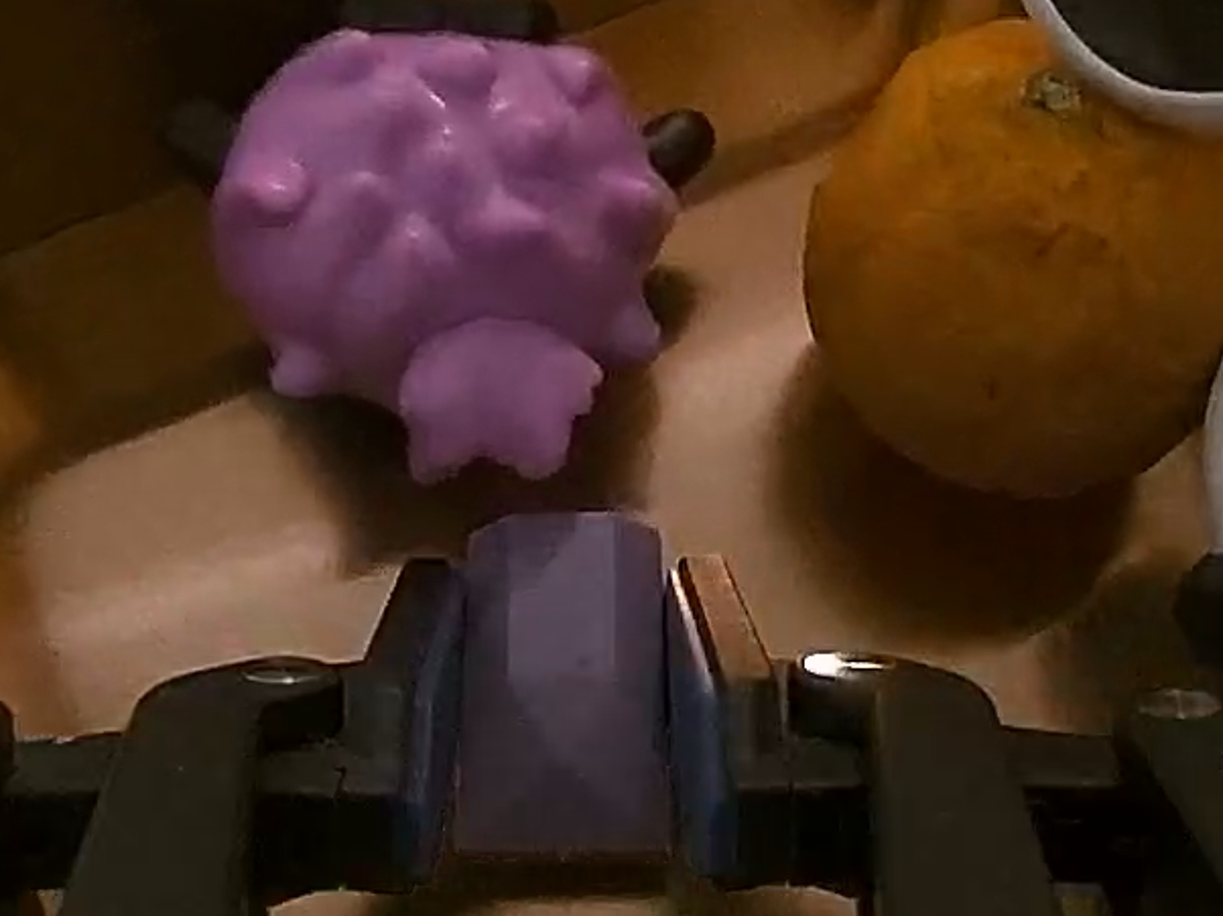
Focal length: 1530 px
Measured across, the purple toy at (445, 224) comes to 1.8 inches.
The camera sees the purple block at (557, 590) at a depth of 5.8 inches.
